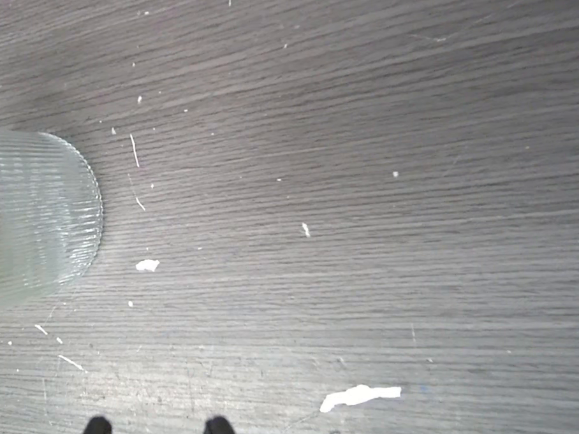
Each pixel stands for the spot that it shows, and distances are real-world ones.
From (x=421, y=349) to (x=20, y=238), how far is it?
17.5 centimetres

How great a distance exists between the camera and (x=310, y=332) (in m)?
0.210

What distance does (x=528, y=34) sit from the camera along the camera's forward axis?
0.190 meters

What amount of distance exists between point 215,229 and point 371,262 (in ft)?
0.234

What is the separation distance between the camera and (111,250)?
0.722 feet

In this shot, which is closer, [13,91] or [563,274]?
[563,274]

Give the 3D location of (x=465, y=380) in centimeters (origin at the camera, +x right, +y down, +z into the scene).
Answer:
(6.7, 6.1, 20.4)

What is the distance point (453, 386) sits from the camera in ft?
0.671

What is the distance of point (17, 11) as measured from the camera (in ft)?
0.703

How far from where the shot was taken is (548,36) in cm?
19.0

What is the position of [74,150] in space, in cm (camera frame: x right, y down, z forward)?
(-11.9, -3.4, 21.5)

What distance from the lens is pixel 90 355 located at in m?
0.226

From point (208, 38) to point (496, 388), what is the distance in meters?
0.186

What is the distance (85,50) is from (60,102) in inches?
1.20

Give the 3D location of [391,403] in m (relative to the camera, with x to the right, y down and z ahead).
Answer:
(0.040, 0.074, 0.208)

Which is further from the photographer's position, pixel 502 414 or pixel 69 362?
pixel 69 362

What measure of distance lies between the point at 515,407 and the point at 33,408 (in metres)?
0.242

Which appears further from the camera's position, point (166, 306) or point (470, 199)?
point (166, 306)

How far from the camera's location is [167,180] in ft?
0.696

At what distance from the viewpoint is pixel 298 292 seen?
20.9cm

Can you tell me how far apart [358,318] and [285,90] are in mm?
101
